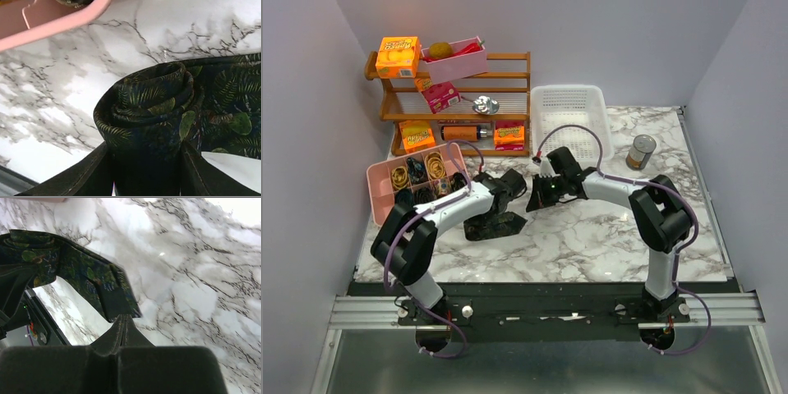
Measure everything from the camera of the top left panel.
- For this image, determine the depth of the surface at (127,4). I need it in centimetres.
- Approx. 18.7 centimetres.
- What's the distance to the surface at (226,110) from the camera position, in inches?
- Approx. 6.6 inches.
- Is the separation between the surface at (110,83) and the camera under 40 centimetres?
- Yes.
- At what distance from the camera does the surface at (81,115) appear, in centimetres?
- Approx. 25.4 centimetres.
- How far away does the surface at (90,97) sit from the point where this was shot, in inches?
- Approx. 9.4 inches.
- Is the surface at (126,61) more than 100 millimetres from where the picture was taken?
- Yes.
